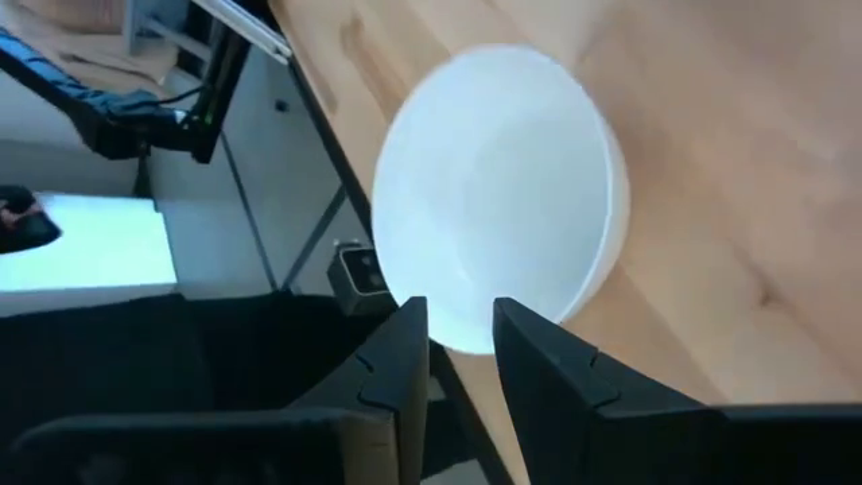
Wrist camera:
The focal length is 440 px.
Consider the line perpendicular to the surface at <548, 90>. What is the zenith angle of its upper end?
Approximately 69 degrees.
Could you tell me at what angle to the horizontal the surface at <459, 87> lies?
Approximately 64 degrees.
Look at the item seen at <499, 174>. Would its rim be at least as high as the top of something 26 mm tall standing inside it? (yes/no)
Yes.
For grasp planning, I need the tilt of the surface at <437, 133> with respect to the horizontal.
Approximately 67 degrees.
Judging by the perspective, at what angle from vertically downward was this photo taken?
Approximately 46 degrees.
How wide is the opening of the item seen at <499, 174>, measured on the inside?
Approximately 147 mm.
